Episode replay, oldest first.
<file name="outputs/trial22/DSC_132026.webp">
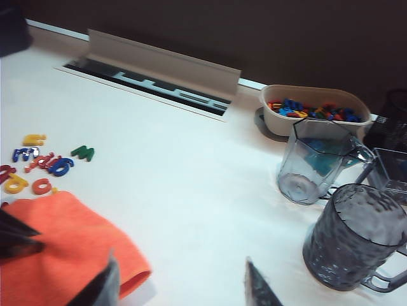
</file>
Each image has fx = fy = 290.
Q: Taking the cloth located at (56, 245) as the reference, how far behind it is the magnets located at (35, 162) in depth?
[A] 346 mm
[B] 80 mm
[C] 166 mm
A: C
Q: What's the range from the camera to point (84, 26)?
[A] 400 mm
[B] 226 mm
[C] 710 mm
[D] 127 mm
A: C
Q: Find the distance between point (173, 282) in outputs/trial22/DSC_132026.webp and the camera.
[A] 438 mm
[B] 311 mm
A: B
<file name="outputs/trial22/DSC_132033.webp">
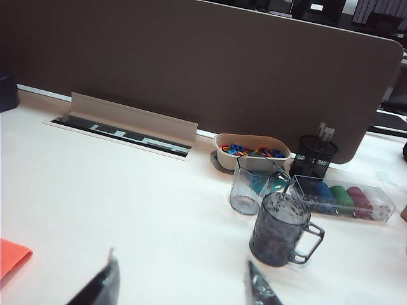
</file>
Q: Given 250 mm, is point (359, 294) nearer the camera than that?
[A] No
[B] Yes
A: A
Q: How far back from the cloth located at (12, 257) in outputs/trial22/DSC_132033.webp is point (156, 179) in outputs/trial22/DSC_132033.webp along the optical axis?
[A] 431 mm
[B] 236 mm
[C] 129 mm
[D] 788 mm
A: B
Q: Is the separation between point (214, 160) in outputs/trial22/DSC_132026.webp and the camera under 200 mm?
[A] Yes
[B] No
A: B
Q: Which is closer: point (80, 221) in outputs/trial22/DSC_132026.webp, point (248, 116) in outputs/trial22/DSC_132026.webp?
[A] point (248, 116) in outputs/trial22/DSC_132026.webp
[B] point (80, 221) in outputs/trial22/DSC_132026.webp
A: B
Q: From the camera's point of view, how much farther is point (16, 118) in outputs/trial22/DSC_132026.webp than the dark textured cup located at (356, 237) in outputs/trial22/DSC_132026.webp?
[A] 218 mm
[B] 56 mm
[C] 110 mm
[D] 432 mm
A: A
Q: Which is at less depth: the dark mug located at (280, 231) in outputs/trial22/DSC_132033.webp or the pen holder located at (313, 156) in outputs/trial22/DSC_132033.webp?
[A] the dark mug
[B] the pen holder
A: A
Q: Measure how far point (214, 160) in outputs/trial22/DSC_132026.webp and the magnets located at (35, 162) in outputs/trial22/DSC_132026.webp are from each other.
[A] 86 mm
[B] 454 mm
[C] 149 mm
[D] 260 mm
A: D
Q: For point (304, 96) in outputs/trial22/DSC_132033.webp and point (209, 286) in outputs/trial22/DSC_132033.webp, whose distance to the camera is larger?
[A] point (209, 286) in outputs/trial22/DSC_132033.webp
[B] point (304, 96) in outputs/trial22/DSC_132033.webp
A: B
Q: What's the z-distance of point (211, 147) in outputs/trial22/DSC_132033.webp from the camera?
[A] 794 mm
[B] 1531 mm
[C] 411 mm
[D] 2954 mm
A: A
